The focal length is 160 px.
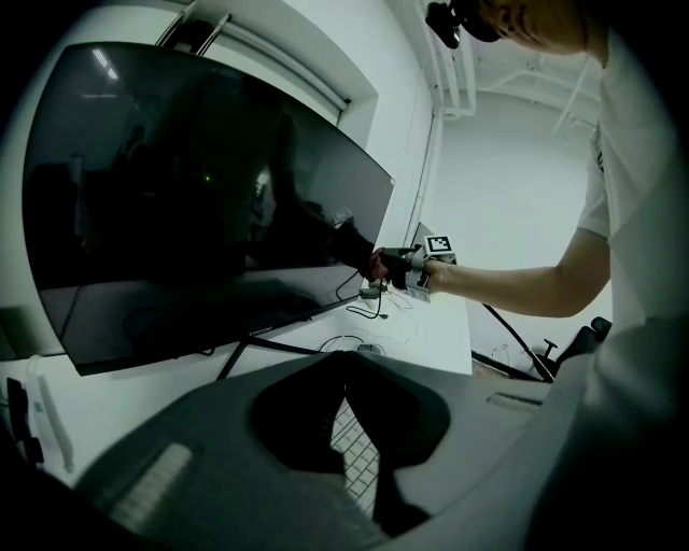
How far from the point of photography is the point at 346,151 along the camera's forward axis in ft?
0.799

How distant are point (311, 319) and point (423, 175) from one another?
1741 mm

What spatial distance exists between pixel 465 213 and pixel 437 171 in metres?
0.586

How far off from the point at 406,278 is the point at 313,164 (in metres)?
0.306

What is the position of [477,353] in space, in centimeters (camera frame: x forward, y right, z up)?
(154.6, 163.5, -99.5)

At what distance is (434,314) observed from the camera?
2.677ft

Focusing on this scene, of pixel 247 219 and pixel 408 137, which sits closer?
pixel 247 219

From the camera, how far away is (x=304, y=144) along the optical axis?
0.614 ft

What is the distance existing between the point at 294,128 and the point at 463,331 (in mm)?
971

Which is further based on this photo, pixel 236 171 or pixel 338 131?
pixel 338 131

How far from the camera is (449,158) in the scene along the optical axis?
146.1 cm

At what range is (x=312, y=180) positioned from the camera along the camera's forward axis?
0.738 ft

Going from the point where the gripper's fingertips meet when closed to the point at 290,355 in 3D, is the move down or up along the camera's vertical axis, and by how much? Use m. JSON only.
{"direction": "down", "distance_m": 0.143}

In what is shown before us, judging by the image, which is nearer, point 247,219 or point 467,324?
point 247,219

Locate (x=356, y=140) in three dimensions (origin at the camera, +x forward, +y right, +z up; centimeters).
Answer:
(66.0, 6.1, 64.4)

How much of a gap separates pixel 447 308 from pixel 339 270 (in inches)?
36.96

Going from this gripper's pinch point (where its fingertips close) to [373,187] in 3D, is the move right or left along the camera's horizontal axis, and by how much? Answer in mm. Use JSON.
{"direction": "right", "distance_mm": 57}

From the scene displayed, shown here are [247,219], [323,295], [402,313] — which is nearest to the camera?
[247,219]

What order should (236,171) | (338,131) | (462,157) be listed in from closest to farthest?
1. (236,171)
2. (338,131)
3. (462,157)

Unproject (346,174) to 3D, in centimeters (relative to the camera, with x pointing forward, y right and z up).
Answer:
(26.7, 0.3, 17.7)

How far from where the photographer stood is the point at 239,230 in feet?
0.581

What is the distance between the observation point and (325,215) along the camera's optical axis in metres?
0.275

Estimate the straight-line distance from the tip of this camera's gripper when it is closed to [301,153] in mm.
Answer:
243

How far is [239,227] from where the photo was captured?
176 millimetres

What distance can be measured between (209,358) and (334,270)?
33.4 centimetres

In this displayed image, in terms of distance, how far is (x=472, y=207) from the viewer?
143.4 cm

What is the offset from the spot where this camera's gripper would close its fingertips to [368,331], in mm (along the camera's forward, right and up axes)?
(425, 76, -150)
